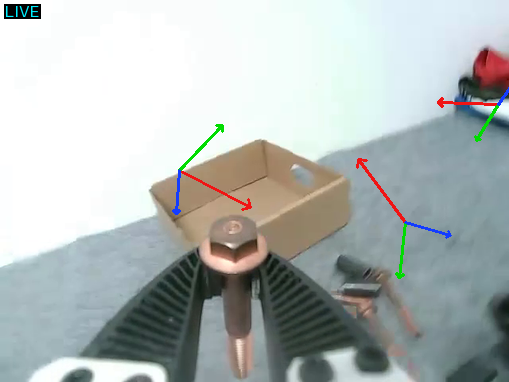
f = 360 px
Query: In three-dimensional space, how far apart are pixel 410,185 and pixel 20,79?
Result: Around 514 mm, point to point.
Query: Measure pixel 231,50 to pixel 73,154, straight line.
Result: Close to 252 mm.
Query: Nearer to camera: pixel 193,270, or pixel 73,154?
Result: The closer one is pixel 193,270.
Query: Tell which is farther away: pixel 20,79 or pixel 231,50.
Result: That would be pixel 231,50.
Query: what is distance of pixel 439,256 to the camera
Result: Approximately 385 mm.
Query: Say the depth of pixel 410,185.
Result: Maybe 504 mm.
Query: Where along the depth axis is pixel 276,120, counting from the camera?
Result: Close to 562 mm.
